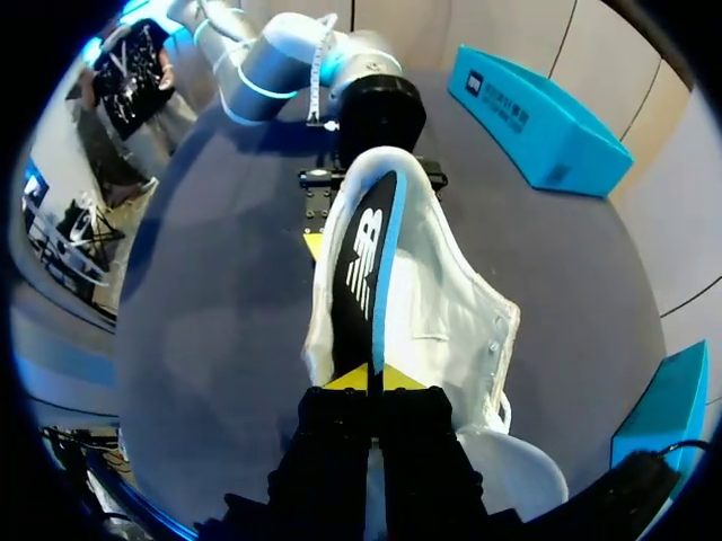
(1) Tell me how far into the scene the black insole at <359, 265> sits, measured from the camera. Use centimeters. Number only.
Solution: 11.5
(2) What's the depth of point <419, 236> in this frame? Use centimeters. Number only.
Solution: 15.8
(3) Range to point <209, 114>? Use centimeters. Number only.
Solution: 37.9
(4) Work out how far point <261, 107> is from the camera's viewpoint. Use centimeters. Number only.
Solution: 22.7
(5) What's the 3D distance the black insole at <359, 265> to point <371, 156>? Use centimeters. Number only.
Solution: 6.0
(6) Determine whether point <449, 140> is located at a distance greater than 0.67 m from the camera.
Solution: No
